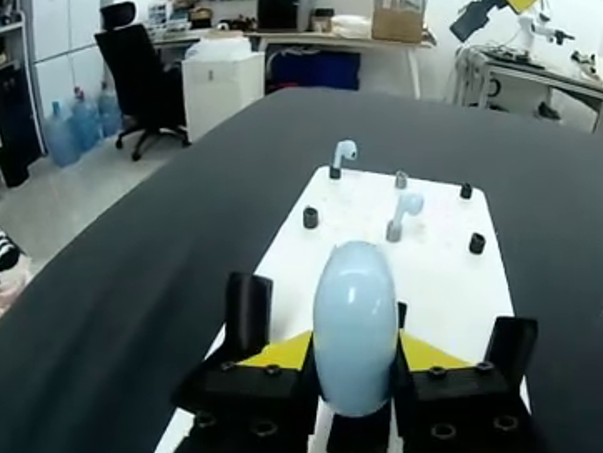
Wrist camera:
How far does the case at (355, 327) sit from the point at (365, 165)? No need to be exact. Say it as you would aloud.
Twenty-nine centimetres.
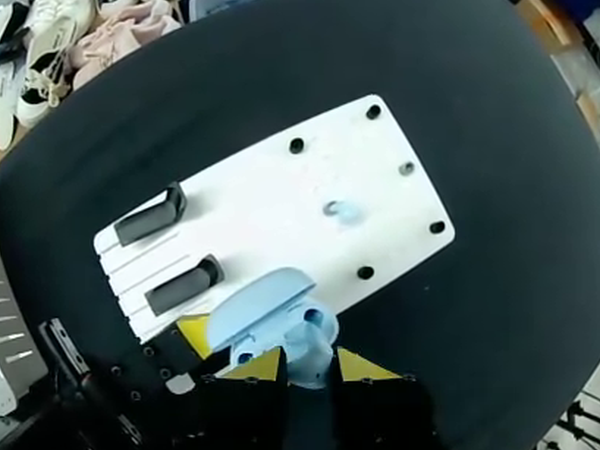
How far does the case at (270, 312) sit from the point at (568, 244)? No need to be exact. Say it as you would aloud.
Forty-one centimetres.
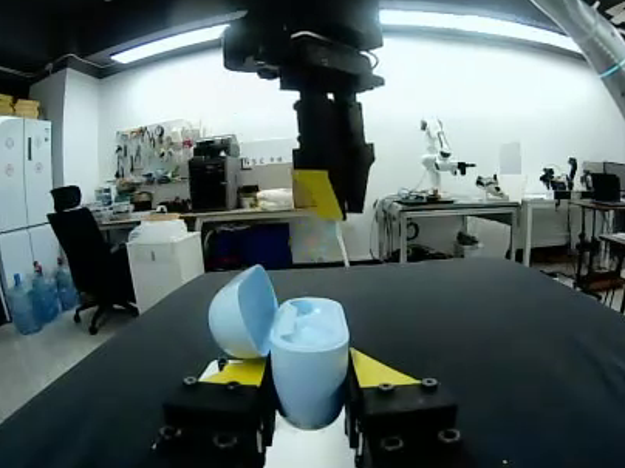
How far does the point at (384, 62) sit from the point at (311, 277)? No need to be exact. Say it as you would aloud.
Two hundred ninety-six centimetres.
